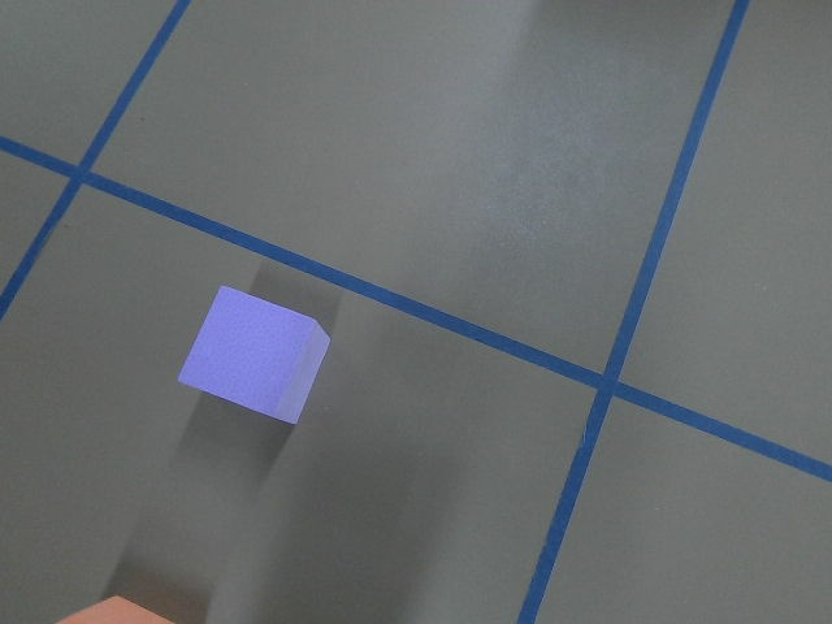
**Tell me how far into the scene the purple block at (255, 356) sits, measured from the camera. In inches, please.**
13.7 inches

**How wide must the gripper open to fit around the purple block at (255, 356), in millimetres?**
77 millimetres

